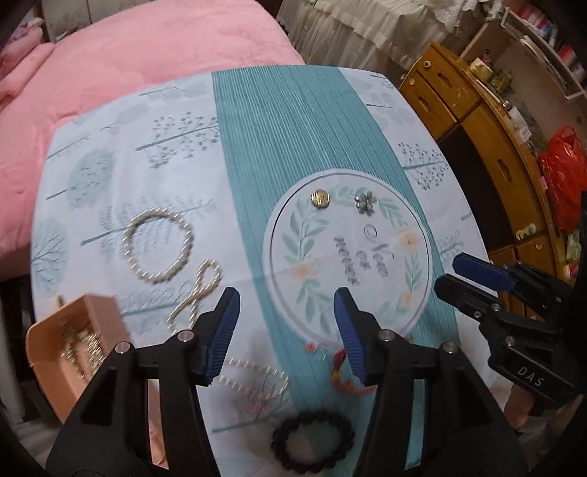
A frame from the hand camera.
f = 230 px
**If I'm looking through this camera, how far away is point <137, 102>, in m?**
Approx. 0.236 metres.

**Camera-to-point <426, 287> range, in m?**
Approx. 0.228 metres.

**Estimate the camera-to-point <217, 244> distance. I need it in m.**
Approx. 0.200 metres.

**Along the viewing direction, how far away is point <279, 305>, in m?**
Approx. 0.194 metres.

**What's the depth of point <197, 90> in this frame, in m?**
Approx. 0.259 metres.

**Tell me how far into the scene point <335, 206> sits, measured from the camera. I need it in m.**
Approx. 0.237 metres.

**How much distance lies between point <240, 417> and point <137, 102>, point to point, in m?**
Approx. 0.410 metres.

